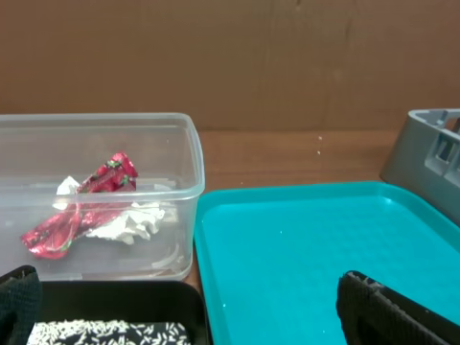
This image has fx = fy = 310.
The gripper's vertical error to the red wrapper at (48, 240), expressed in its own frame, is 10 cm down.
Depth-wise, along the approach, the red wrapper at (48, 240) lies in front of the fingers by 15 cm.
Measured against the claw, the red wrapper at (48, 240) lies left.
